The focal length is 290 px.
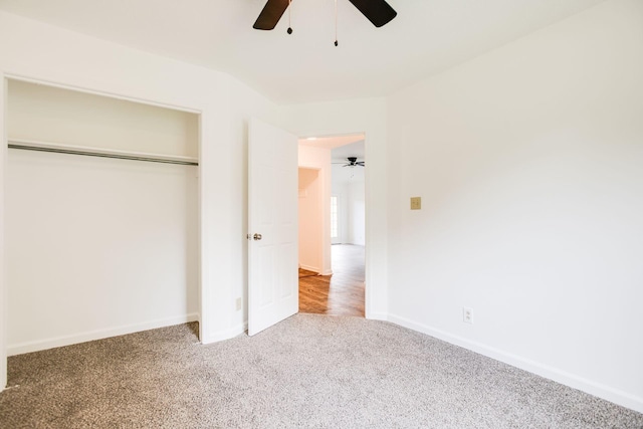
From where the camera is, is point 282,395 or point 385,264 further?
point 385,264

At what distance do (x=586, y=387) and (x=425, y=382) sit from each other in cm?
97

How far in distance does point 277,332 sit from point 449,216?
190 cm

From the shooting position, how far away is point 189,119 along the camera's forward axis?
2.99 metres

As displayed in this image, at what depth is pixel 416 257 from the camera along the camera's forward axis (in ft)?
9.16

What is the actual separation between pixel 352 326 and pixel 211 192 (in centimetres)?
187

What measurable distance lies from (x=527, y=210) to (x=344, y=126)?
6.20ft

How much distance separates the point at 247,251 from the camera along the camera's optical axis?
279 cm

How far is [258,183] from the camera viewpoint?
2.74 meters

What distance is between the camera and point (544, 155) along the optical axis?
6.50 ft

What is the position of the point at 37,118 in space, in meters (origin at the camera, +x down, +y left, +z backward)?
(-0.79, 2.31, -2.35)

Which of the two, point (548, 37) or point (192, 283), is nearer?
point (548, 37)

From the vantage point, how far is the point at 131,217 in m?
2.71

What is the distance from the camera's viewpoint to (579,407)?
1.67 m

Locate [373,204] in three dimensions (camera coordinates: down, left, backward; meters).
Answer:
(-0.11, -0.55, -3.07)

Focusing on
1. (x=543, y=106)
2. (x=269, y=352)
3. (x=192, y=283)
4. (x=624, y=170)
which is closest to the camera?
(x=624, y=170)

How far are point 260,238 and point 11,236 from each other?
189 centimetres

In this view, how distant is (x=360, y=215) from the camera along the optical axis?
11.2 meters

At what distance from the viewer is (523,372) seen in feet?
6.67

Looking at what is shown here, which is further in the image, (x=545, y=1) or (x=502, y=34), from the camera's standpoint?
(x=502, y=34)

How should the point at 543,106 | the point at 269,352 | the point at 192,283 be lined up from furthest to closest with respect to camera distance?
the point at 192,283, the point at 269,352, the point at 543,106

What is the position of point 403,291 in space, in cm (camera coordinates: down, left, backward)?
(78, -83, -291)

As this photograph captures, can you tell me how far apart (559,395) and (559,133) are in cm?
166
